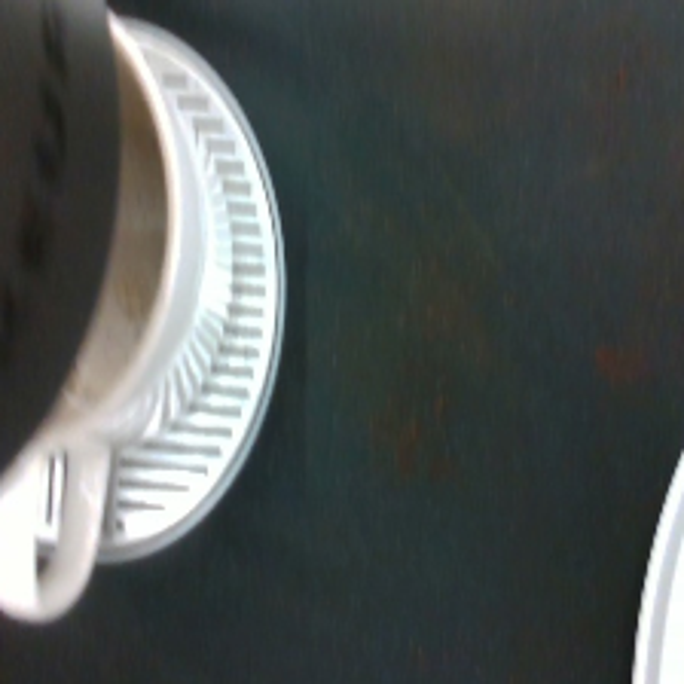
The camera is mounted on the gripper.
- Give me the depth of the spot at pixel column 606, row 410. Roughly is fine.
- 34 cm.
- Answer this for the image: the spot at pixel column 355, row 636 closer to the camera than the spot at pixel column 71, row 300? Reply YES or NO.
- NO.
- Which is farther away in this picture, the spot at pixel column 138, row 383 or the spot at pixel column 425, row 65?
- The spot at pixel column 425, row 65.
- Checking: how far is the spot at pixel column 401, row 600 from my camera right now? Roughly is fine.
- 34 cm.
